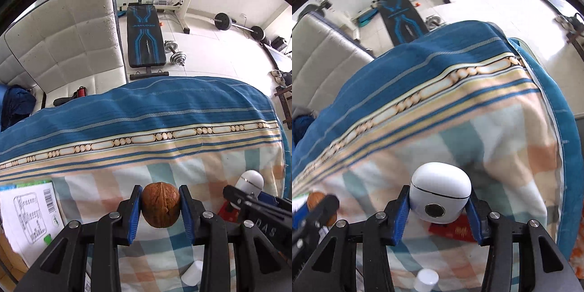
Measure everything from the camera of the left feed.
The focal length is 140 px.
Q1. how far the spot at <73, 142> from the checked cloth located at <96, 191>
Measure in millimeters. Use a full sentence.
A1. The spot at <73, 142> and the checked cloth located at <96, 191> sit about 71 millimeters from each other.

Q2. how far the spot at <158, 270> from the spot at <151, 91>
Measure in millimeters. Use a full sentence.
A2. The spot at <158, 270> and the spot at <151, 91> sit about 275 millimeters from each other.

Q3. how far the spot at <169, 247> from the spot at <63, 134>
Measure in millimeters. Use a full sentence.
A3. The spot at <169, 247> and the spot at <63, 134> sit about 223 millimeters from each other.

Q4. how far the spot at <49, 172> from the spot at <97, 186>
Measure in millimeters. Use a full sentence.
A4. The spot at <49, 172> and the spot at <97, 186> sit about 80 millimeters from each other.

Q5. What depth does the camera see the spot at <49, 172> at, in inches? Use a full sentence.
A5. The estimated depth of the spot at <49, 172> from the camera is 6.4 inches.

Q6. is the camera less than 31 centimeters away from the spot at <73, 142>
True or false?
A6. true

